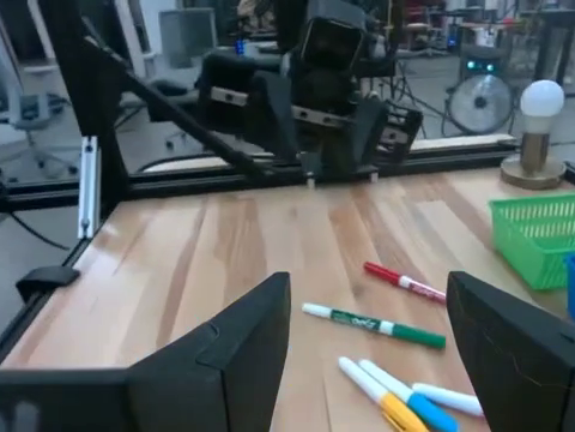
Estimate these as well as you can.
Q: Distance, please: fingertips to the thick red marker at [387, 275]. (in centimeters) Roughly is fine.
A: 32 cm
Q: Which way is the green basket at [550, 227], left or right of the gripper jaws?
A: right
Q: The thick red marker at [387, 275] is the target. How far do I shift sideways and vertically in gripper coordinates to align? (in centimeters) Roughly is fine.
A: right by 5 cm, down by 15 cm
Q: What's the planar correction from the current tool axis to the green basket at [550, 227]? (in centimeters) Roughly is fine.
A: right by 25 cm, down by 12 cm
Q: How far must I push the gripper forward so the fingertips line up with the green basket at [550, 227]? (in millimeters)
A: 340 mm
